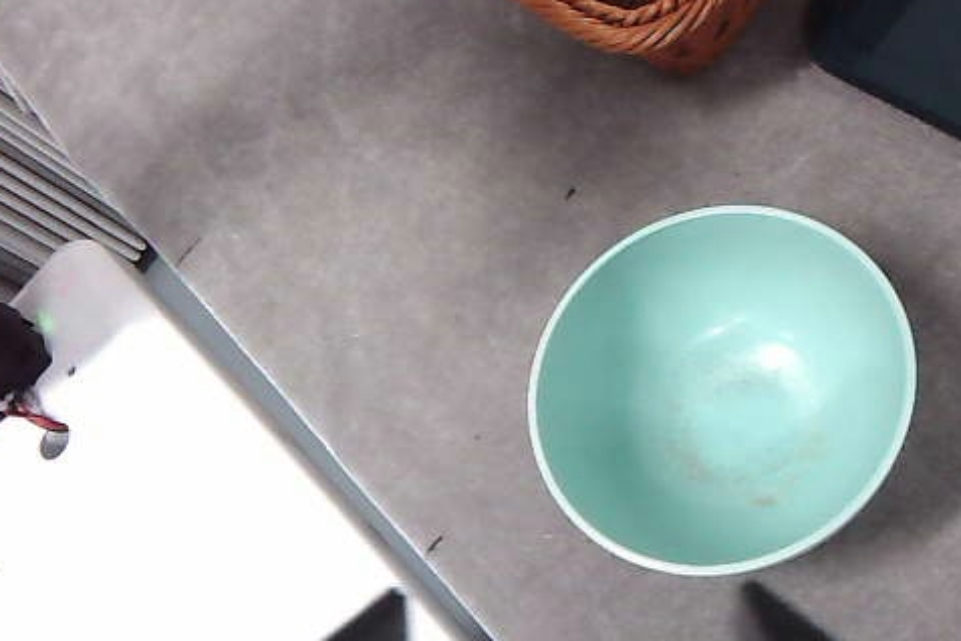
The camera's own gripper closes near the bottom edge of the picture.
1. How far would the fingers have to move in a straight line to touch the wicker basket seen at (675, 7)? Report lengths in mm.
260 mm
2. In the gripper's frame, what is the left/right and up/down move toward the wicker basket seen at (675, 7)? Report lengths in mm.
37 mm to the right, 84 mm up
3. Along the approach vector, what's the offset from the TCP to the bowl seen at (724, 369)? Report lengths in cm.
21.0 cm
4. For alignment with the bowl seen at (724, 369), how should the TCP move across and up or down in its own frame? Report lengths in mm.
57 mm to the right, 39 mm down
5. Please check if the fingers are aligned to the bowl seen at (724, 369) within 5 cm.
Nope
